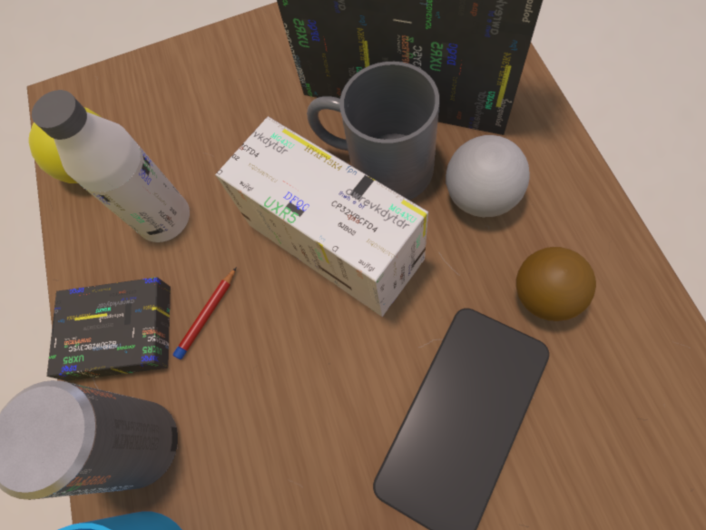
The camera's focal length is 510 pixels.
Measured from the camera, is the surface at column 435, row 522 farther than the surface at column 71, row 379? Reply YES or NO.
NO.
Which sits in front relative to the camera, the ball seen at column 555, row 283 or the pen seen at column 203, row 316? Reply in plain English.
Out of the ball seen at column 555, row 283 and the pen seen at column 203, row 316, closest to the camera is the ball.
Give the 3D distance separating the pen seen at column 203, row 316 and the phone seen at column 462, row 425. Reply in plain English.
The real-world distance between the pen seen at column 203, row 316 and the phone seen at column 462, row 425 is approximately 8.9 inches.
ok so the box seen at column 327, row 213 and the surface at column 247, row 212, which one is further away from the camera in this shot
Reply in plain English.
Depth comparison of the box seen at column 327, row 213 and the surface at column 247, row 212: the farther is the surface at column 247, row 212.
